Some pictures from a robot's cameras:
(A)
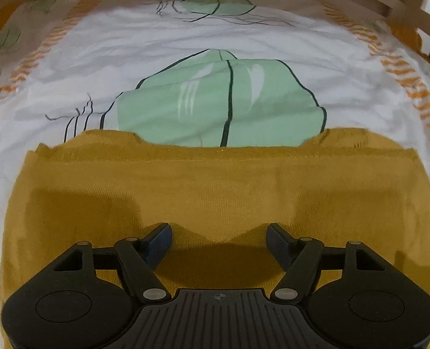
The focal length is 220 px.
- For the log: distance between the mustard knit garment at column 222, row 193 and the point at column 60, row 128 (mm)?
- 182 mm.
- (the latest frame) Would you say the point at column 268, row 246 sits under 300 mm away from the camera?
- Yes.
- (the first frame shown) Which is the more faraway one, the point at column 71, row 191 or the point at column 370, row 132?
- The point at column 370, row 132.
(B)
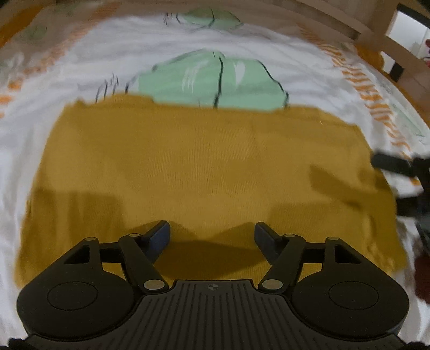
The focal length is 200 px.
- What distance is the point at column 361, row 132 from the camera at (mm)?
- 228 mm.
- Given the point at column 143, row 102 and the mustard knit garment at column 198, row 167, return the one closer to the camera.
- The mustard knit garment at column 198, row 167.
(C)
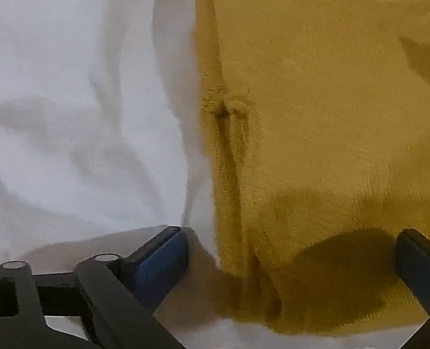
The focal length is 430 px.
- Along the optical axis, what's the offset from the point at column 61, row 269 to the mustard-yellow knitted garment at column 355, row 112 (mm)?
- 35 mm.
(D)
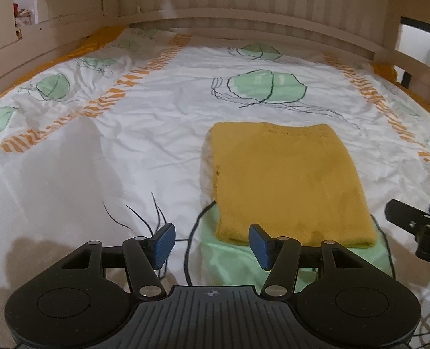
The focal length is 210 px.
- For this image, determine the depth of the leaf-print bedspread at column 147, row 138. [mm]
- 322 mm.
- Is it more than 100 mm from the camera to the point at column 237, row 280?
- Yes.
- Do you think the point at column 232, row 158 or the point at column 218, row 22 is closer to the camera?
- The point at column 232, row 158.
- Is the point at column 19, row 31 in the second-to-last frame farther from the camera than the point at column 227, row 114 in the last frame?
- No.
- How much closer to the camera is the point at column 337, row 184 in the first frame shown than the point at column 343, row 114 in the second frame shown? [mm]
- 113 mm.
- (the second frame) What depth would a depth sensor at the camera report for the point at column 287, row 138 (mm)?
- 206 mm.
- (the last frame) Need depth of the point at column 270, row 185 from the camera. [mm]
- 219 mm.
